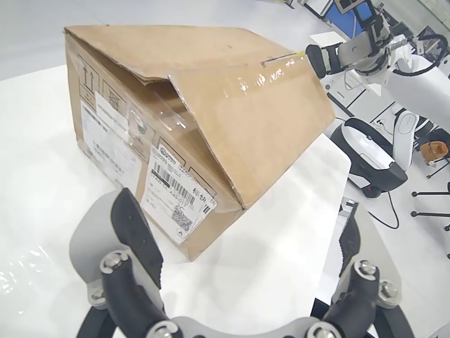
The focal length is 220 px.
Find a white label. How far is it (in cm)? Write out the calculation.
Position in the image: (175, 201)
Edge pixels: (147, 171), (198, 224)
Size in pixels = √((198 − 147)² + (224 − 171)²) = 74 px
Physical size ≈ 7.8 cm
Distance from the camera = focal length × physical size / size in pixels = 220 × 7.8 / 74 = 23.2 cm
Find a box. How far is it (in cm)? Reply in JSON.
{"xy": [195, 119], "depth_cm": 16.6}
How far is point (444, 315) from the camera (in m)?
1.714
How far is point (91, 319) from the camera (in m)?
0.075
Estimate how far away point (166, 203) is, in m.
0.240
